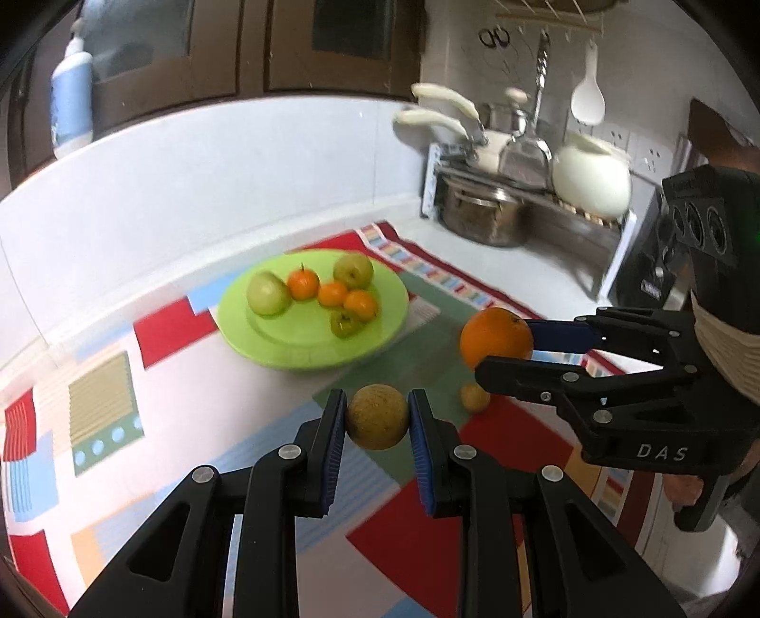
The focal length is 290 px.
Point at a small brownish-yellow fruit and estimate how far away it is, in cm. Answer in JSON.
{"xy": [378, 410], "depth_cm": 10.6}
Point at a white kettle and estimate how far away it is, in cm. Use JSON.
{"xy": [592, 170], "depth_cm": 30.8}
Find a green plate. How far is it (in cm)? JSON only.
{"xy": [291, 340], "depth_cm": 29.3}
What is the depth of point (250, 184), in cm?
33.6
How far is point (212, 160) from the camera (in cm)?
27.8
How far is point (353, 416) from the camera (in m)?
0.108
